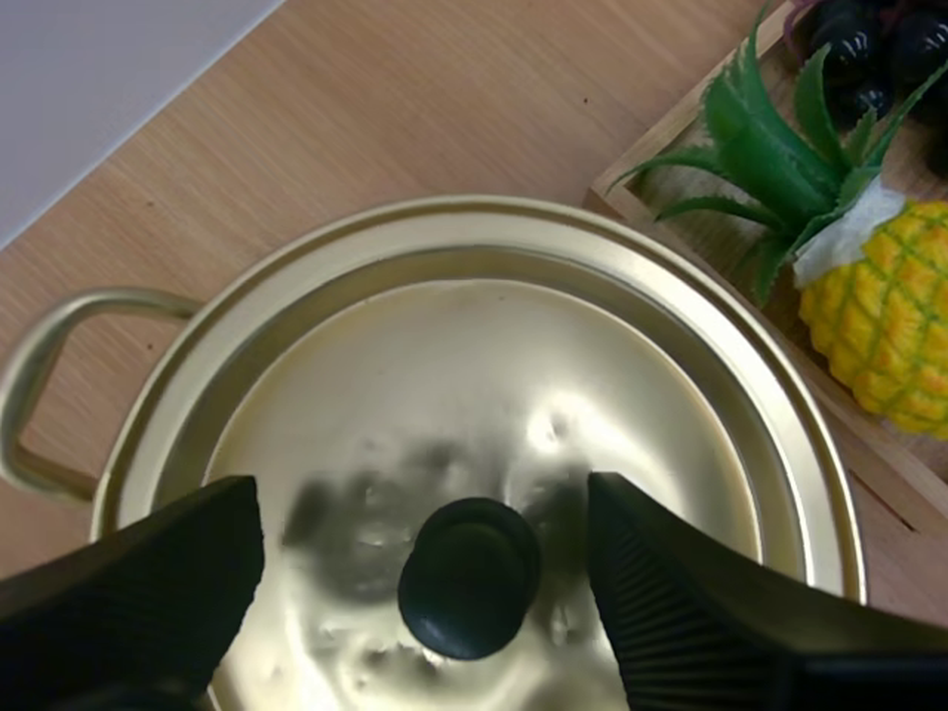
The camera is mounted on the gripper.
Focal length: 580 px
A person facing the same way as the camera: which side of the yellow pineapple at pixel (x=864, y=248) is the black knob on for them, left or right? -> Left
Sweeping a vertical line from the image's left edge toward its right, would it reach the yellow pineapple before the lid? -> No
